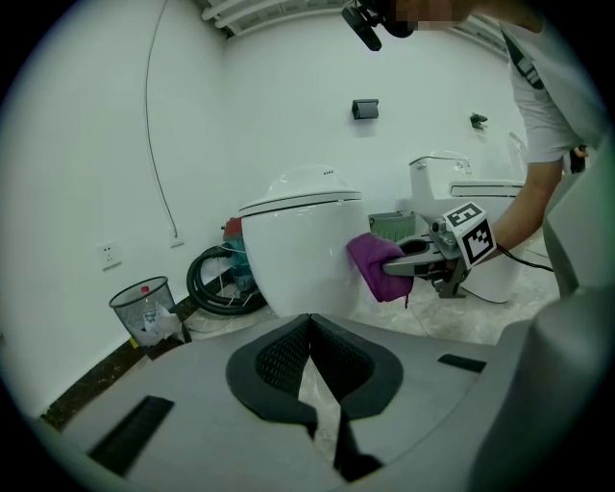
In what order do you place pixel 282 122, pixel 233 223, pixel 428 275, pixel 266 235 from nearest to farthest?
1. pixel 428 275
2. pixel 266 235
3. pixel 233 223
4. pixel 282 122

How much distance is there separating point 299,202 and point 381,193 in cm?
93.2

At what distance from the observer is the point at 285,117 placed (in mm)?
898

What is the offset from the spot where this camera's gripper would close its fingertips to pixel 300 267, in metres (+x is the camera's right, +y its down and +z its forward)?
(-0.024, -0.005, 0.189)

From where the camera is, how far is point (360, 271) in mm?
245

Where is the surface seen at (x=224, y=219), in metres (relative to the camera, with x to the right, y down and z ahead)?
(-0.611, -0.184, 0.972)

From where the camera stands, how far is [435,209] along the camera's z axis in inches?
23.22

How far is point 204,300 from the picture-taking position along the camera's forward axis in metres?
0.56

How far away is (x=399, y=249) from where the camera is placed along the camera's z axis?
22.6 cm

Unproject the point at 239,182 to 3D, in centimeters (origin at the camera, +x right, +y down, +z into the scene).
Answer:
(-55.9, -51.6, 107.7)

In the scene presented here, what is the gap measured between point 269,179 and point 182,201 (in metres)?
0.63

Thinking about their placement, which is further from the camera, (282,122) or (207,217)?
(282,122)

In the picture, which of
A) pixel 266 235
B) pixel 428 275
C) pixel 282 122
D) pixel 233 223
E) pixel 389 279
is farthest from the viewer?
pixel 282 122

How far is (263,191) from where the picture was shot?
1.08 meters

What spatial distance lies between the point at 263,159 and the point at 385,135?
941mm

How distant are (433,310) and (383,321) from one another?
0.21m

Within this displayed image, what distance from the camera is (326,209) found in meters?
0.27

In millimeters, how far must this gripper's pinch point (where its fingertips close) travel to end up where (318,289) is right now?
206

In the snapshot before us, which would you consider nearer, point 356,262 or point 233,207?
point 356,262

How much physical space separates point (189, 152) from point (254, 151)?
19.14 inches

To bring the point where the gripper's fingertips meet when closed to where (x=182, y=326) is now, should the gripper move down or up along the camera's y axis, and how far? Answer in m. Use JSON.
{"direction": "down", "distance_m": 0.266}

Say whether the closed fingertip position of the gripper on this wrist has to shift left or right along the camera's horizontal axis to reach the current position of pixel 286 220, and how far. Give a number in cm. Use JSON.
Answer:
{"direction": "left", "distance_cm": 4.8}

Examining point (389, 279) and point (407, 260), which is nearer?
point (407, 260)

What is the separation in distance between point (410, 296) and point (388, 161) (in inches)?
35.93

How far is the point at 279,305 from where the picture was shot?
1.144ft

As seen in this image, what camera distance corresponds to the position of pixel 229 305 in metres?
0.60

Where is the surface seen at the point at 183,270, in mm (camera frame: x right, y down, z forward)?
(-654, 136, 619)
